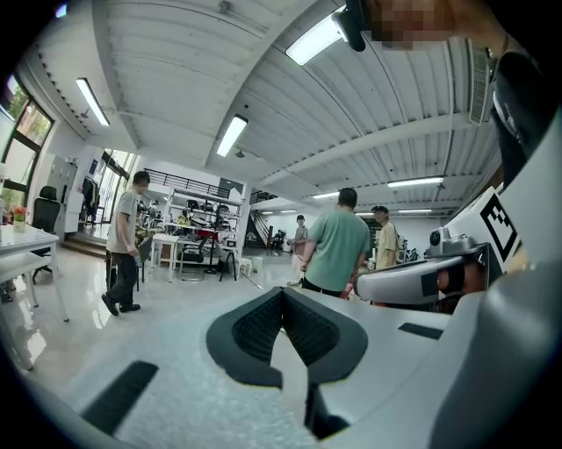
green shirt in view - true
